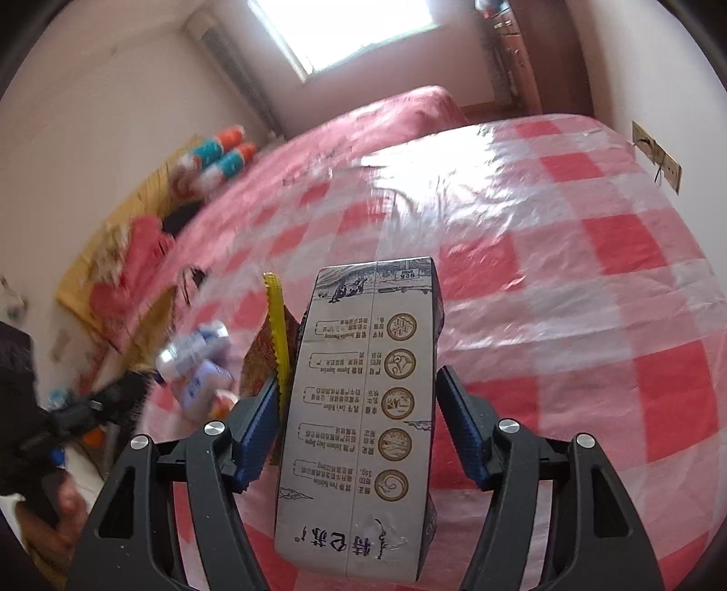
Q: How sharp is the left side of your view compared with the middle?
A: Blurrier than the middle
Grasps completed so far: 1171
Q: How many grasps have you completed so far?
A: I have completed 1171 grasps so far.
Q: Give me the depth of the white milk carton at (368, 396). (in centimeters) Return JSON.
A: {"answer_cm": 9.5}
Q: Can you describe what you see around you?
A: I'm above a table with a red and white checked cover that looks shiny, and a pale printed carton is between my two gripper fingers. Assorted items are gathered on the left side, including some with orange and blue parts. Behind the table there are plain walls, a bright window and a brown wooden piece of furniture.
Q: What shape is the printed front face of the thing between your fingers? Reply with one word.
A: Rectangular
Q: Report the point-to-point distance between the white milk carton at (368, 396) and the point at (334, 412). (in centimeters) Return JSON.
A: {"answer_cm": 1.4}
